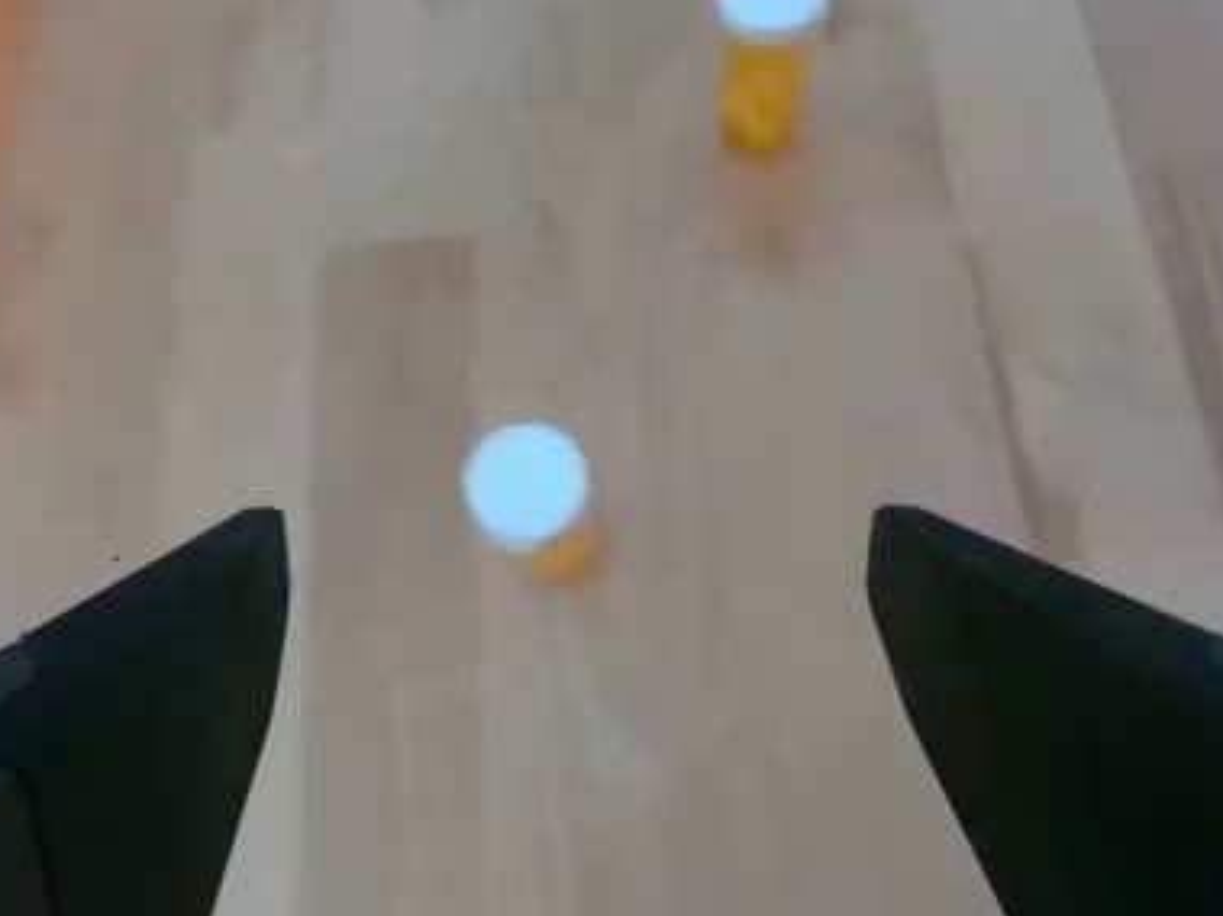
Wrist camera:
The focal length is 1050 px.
### To pick up the white cap at 527,466, how wide is it across?
2.6 cm

### Along the viewing direction, how far away is the white cap at 527,466?
22.2 cm

